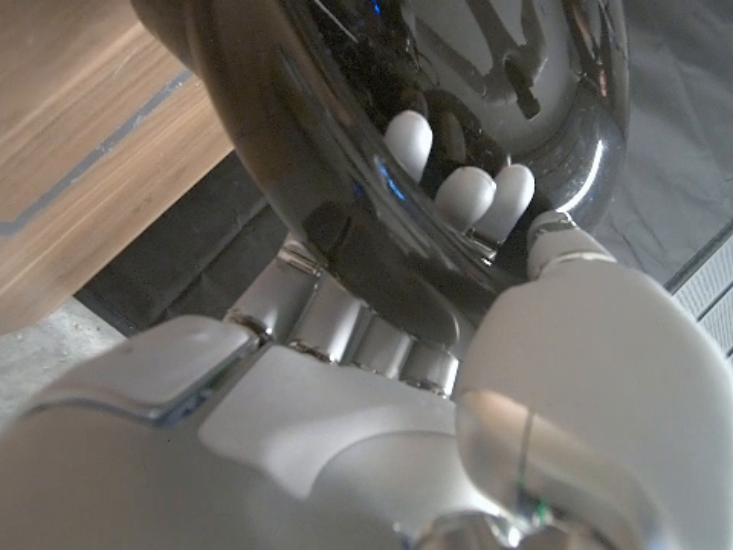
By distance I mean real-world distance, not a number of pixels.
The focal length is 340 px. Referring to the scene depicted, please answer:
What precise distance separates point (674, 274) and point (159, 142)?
107.3 centimetres

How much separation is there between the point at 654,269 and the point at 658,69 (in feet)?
1.374

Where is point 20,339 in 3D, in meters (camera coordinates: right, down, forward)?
(-0.527, 0.095, 0.597)

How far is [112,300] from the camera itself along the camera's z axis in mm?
683

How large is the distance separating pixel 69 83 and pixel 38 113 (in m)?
0.033

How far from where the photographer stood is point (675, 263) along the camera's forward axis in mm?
753

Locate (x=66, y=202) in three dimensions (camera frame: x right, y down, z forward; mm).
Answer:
(-322, -72, 419)

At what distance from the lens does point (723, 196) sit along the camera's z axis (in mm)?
733

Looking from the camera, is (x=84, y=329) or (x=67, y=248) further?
(x=84, y=329)

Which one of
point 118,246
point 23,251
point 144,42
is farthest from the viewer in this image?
point 118,246

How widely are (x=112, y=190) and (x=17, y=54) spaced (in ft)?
0.764

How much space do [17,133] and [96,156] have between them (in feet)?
0.300

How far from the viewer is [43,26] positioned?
25.1cm

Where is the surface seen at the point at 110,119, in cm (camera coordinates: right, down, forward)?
(-24.1, -13.6, 36.5)

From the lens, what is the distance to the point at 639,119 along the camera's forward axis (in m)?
0.699

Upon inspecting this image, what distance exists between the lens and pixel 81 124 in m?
0.342

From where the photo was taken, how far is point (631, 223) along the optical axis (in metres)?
0.733

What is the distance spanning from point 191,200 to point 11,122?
1.228 feet

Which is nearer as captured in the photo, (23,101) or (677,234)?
(23,101)

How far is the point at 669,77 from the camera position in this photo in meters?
0.690

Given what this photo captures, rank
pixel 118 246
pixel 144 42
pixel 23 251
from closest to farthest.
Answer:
1. pixel 144 42
2. pixel 23 251
3. pixel 118 246

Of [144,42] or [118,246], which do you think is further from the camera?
[118,246]

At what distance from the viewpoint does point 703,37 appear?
684mm
